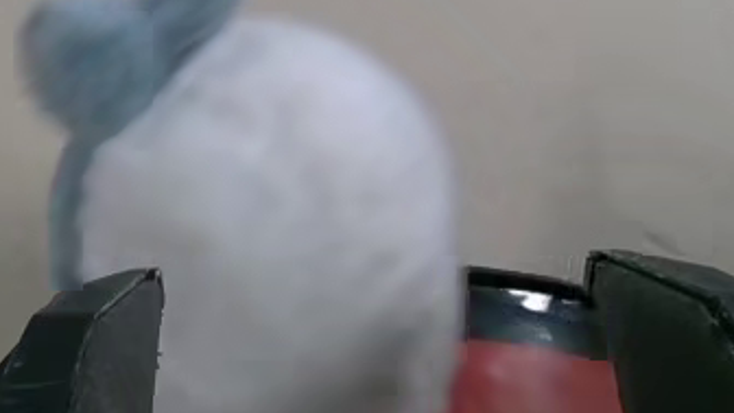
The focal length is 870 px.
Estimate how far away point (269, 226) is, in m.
0.127
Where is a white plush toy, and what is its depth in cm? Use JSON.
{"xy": [245, 158], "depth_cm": 12.8}
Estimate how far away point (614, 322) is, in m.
0.102
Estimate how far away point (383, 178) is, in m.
0.132
